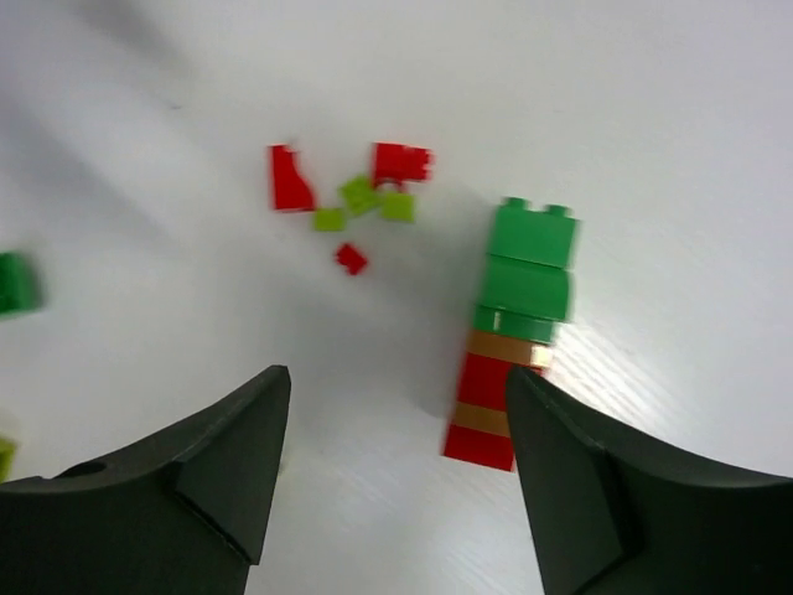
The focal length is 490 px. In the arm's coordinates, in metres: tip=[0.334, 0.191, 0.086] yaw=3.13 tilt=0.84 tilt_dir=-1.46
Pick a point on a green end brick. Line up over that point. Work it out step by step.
Green end brick: pixel (398, 205)
Going straight down, the gripper lands at: (425, 340)
Gap right in the image ~ -0.011 m
Gap up in the image ~ 0.066 m
Image right, in the arm's axes = (cos(yaw), sin(yaw)) = (cos(3.13), sin(3.13)) = (-1.000, 0.012)
Image up, in the arm's axes = (-sin(yaw), cos(yaw)) = (-0.012, -1.000)
Move = gap right * image right + gap up * image up = -0.011 * (-1.000, 0.012) + 0.066 * (-0.012, -1.000) = (0.010, -0.066) m
Target = tip + move = (0.334, 0.191) + (0.010, -0.066) = (0.344, 0.125) m
Length of the move = sqrt(0.010**2 + (-0.066)**2) = 0.067 m
Lined up to begin with (within 0.02 m)? 0.067 >= 0.02, so no
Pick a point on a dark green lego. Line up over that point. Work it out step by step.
Dark green lego: pixel (17, 284)
Going straight down, the gripper lands at: (425, 340)
Gap right in the image ~ -0.211 m
Gap up in the image ~ 0.029 m
Image right, in the arm's axes = (cos(yaw), sin(yaw)) = (cos(3.13), sin(3.13)) = (-1.000, 0.012)
Image up, in the arm's axes = (-sin(yaw), cos(yaw)) = (-0.012, -1.000)
Move = gap right * image right + gap up * image up = -0.211 * (-1.000, 0.012) + 0.029 * (-0.012, -1.000) = (0.211, -0.032) m
Target = tip + move = (0.334, 0.191) + (0.211, -0.032) = (0.545, 0.159) m
Length of the move = sqrt(0.211**2 + (-0.032)**2) = 0.213 m
Lined up to begin with (within 0.02 m)? 0.213 >= 0.02, so no
